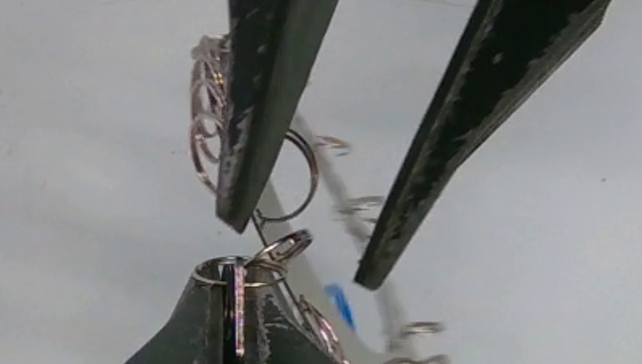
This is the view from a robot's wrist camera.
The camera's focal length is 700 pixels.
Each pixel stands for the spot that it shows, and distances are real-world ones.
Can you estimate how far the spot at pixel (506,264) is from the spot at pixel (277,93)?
That's roughly 28.1 centimeters.

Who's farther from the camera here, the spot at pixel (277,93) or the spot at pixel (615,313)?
The spot at pixel (615,313), by depth.

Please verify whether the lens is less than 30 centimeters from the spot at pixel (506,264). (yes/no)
no

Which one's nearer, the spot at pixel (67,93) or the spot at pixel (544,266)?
Pretty sure it's the spot at pixel (544,266).

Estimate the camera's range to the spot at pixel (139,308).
That's 41.9 centimeters.

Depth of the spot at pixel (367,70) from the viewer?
I'd say 41.8 centimeters.

